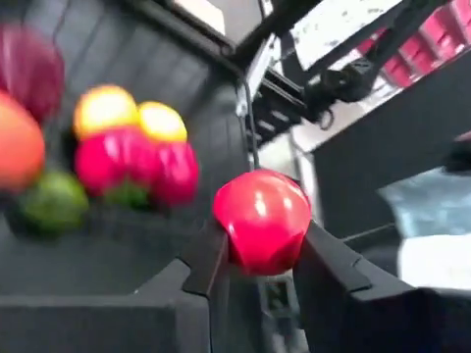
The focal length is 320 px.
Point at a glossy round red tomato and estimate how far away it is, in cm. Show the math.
Location: (261, 201)
Edges: (247, 172), (286, 270)
Span in the image = sqrt((286 - 247)^2 + (270 - 172)^2) = 105 px
Actual span ≈ 3.1 cm
Distance = focal length * actual span / span in the image = 320 * 3.1 / 105 = 9.4 cm
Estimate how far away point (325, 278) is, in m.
0.071
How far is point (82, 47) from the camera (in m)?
0.390
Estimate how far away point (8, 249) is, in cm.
25.2
